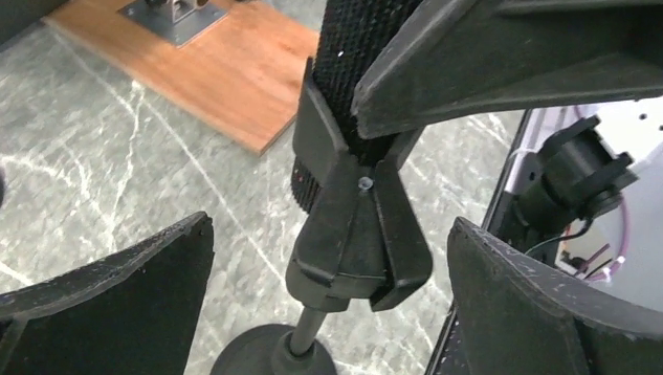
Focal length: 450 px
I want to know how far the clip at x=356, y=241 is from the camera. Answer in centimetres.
12.0 cm
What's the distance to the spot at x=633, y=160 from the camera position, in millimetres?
398 mm
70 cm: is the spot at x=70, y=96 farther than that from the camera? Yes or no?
no
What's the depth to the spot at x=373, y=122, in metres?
0.094 m
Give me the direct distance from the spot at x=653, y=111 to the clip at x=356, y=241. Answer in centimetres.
40.1 cm
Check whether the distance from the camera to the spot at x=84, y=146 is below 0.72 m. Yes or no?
yes
